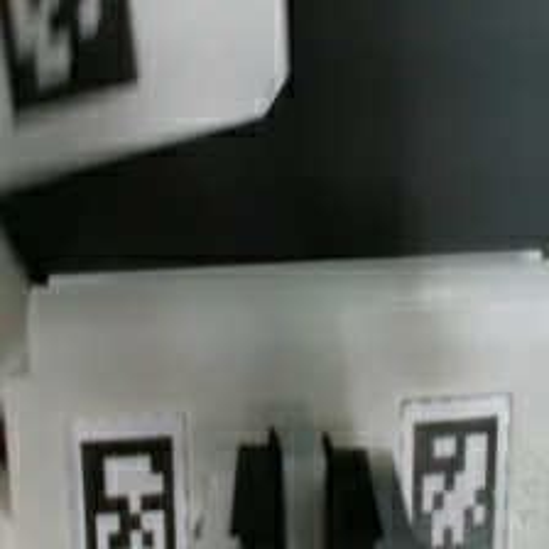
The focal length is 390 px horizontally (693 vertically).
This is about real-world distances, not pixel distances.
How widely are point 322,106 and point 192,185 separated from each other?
0.048 meters

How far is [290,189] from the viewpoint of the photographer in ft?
0.447

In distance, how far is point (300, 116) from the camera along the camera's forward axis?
0.433 feet

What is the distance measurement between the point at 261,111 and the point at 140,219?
50 mm

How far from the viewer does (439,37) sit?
125 mm

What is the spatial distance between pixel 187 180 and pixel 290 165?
0.121ft

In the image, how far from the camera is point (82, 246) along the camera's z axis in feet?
0.477

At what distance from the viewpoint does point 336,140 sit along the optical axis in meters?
0.132

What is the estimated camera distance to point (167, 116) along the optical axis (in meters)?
0.135

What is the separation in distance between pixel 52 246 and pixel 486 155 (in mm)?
156

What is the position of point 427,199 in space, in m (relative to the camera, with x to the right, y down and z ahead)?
(0.051, -0.014, 0.133)

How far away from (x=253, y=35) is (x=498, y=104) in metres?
0.081

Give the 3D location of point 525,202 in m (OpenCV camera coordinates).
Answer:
(0.083, -0.013, 0.130)

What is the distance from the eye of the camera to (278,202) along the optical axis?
13.7 centimetres

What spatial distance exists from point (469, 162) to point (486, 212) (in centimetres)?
1.1

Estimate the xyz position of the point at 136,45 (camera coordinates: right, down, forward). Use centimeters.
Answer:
(-4.8, -4.3, 13.2)

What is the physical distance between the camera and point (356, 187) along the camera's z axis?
134mm

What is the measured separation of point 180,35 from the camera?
0.130m
